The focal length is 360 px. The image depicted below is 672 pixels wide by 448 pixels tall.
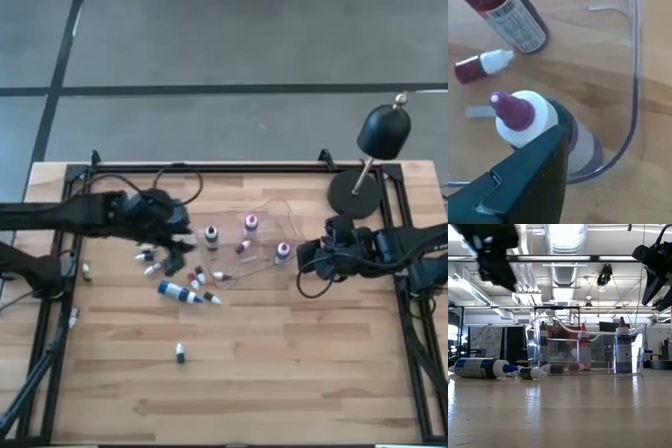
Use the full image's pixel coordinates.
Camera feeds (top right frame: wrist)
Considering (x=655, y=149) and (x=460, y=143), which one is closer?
(x=655, y=149)

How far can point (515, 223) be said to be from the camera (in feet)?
0.218

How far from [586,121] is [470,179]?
0.327ft

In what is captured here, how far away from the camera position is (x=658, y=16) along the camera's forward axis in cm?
27.8

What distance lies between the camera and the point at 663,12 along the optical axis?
27.7 cm

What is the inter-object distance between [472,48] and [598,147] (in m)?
0.151

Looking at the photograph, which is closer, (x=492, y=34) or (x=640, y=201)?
(x=640, y=201)

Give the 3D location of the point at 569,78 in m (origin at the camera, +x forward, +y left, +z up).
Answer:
(0.289, -0.009, 0.027)

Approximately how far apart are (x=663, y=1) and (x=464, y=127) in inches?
7.57

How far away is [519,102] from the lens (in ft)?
0.528

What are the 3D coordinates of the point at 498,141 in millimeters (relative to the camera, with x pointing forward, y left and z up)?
(294, 47, -23)

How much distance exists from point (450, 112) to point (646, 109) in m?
0.164

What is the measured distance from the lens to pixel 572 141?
0.194m

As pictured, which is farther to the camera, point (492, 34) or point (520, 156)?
point (492, 34)

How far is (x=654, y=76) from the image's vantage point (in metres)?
0.264

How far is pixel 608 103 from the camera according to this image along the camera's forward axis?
0.891 feet

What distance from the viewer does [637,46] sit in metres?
0.276
